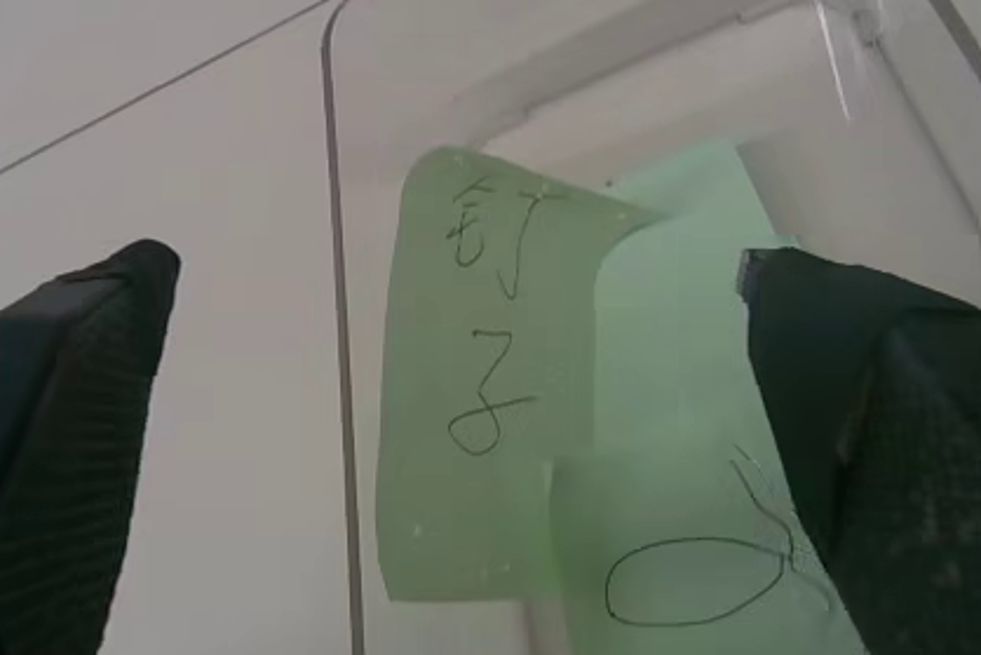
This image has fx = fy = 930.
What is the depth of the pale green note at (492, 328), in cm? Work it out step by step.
True size ~ 8.8 cm
Edge pixels: (409, 601), (539, 177)
Size in the image = sqrt((539 - 409)**2 + (601 - 177)**2) = 443 px
Distance = focal length * true size / size in the image = 930 * 8.8 / 443 = 18.5 cm
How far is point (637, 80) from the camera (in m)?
0.227
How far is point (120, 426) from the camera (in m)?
0.084
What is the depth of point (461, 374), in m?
0.180
